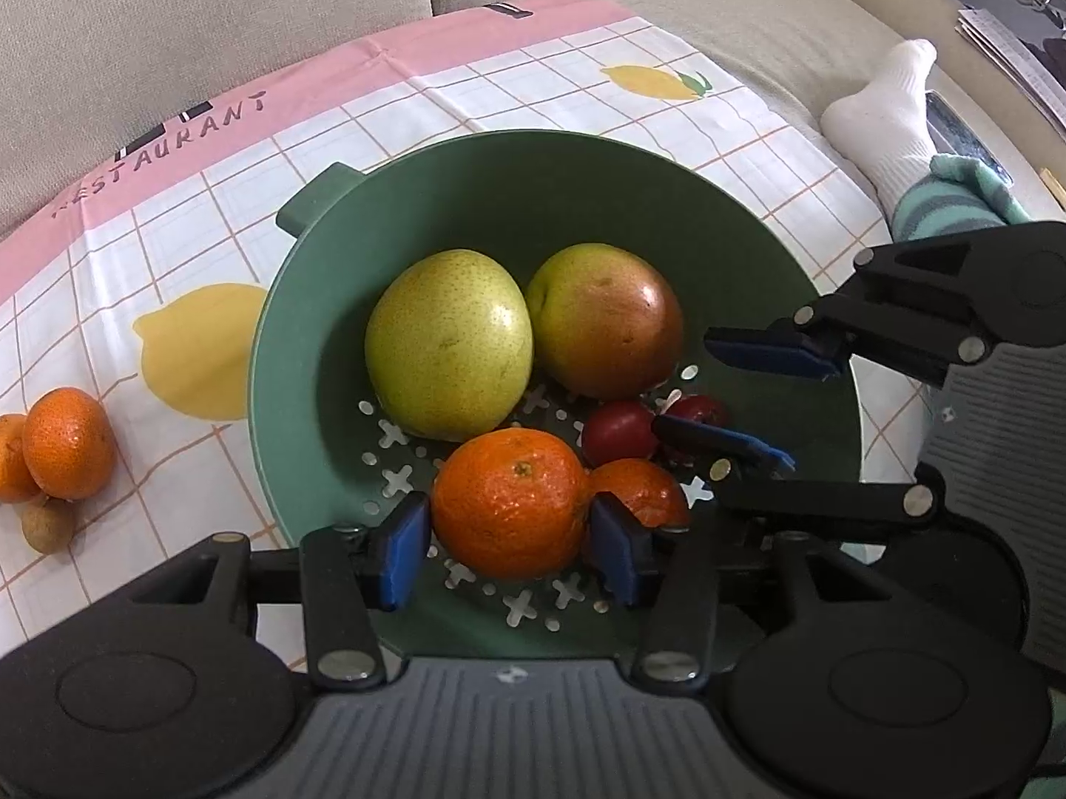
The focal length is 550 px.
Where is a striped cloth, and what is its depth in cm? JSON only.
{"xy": [961, 196], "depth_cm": 27.2}
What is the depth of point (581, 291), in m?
0.201
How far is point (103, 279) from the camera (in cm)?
24.1
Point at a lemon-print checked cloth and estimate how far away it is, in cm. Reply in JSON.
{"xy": [131, 289], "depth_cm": 24.2}
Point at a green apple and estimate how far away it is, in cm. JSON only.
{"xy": [447, 343], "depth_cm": 18.3}
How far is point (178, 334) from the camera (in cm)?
23.2
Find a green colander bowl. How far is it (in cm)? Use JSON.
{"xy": [513, 196], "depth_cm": 21.7}
